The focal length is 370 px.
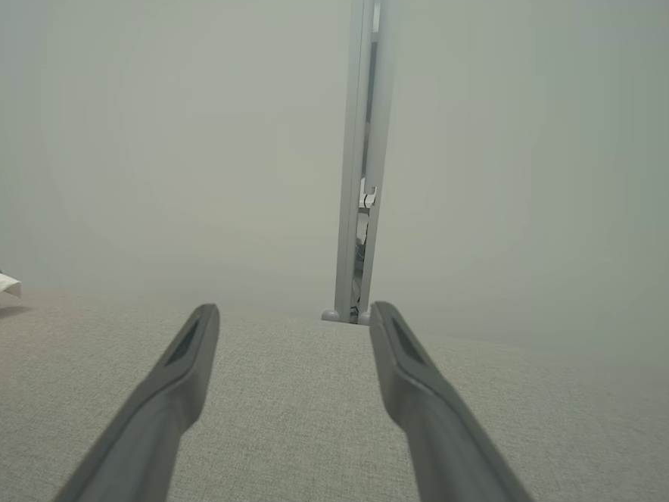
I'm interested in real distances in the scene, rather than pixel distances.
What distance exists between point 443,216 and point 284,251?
315 millimetres

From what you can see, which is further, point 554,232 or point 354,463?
point 554,232

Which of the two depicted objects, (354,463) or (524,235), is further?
(524,235)

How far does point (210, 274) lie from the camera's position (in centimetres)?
83.2

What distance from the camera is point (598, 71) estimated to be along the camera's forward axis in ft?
2.037

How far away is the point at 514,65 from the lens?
2.093 feet

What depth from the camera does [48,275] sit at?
91.9 centimetres

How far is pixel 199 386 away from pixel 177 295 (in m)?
0.858

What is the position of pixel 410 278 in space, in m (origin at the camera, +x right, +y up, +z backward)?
(0.148, -0.056, -0.767)

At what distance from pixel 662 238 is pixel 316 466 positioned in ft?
2.314

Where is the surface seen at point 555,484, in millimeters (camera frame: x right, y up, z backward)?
(152, -161, -260)

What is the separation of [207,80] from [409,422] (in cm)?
77.4

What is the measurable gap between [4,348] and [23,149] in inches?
27.29

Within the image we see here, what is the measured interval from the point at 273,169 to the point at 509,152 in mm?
415

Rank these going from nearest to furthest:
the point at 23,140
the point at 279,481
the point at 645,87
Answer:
the point at 279,481
the point at 645,87
the point at 23,140

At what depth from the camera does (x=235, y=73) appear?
70.2 cm

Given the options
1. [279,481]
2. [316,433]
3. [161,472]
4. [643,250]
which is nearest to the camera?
[161,472]

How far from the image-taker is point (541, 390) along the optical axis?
0.370 m

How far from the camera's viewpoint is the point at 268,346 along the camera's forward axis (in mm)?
405

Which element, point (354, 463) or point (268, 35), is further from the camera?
point (268, 35)

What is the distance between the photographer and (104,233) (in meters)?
0.848

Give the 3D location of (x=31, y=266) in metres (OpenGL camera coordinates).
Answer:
(-0.824, -0.037, -0.920)

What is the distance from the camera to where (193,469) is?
237 millimetres
